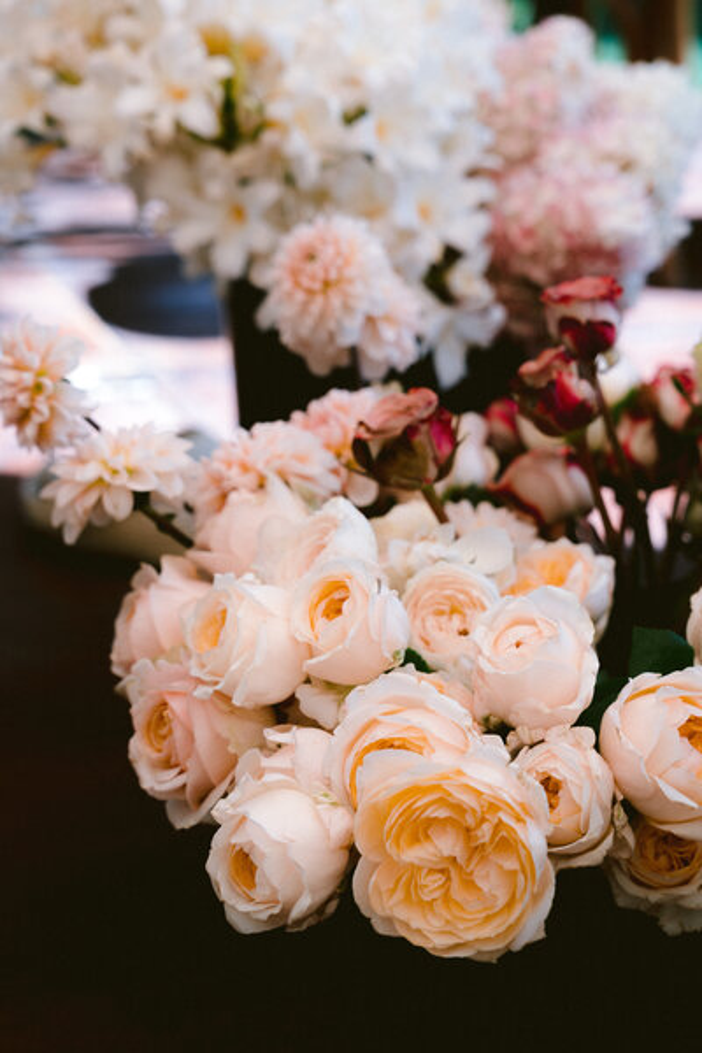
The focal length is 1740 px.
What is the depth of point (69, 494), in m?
0.78
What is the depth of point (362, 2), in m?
1.06
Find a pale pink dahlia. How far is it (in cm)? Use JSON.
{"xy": [339, 299], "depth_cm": 92.5}
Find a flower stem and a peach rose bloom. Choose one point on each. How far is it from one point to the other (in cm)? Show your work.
Flower stem: pixel (627, 481), depth ≈ 82.2 cm
Peach rose bloom: pixel (453, 853), depth ≈ 63.1 cm
Difference in the image plane ≈ 16.9 cm
Depth difference = 82.2 − 63.1 = 19.1 cm
Total distance = √(difference in the image plane² + depth difference²) = √(16.9² + 19.1²) = 25.5 cm
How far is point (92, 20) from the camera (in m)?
1.08
